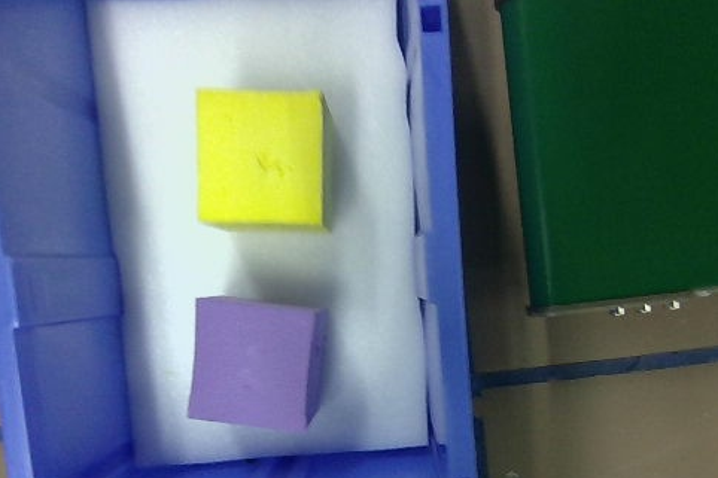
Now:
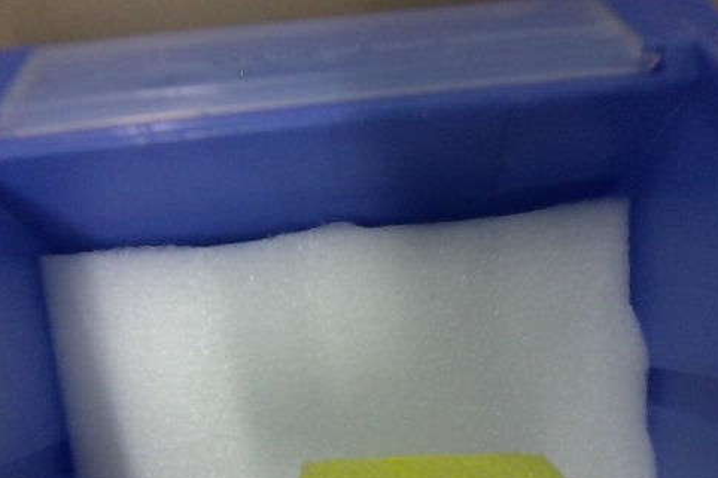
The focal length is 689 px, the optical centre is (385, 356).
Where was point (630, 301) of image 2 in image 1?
[401, 43]
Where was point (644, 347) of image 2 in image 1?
[406, 69]
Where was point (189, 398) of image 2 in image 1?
[161, 84]
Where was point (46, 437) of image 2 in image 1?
[87, 93]
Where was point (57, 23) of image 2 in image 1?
out of view
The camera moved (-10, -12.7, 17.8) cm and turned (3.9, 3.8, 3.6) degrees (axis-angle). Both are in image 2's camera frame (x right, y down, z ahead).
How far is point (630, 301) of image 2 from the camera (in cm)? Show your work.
Same point in image 1: (401, 43)
Lens distortion: small
With the camera's turn undone = (401, 43) rotated by (-3.9, -3.8, -3.6) degrees = (338, 99)
Shift in x = 338 − 630 = -292 px
Pixels from centre = 338 − 385 = -47 px
Depth = (focal length × move right − pixels from centre × move ahead) ÷ shift = (689 × (-10) − (-47) × 17.8) ÷ (-292) = (-6890 − (-836.6)) ÷ (-292) = -6053.4 ÷ (-292) = 20.7 cm
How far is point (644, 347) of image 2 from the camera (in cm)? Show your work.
Same point in image 1: (406, 69)
Lens distortion: small
With the camera's turn undone = (406, 69) rotated by (-3.9, -3.8, -3.6) degrees = (344, 123)
Shift in x = 344 − 644 = -300 px
Pixels from centre = 344 − 385 = -41 px
Depth = (focal length × move right − pixels from centre × move ahead) ÷ shift = (689 × (-10) − (-41) × 17.8) ÷ (-300) = (-6890 − (-729.8)) ÷ (-300) = -6160.2 ÷ (-300) = 20.5 cm
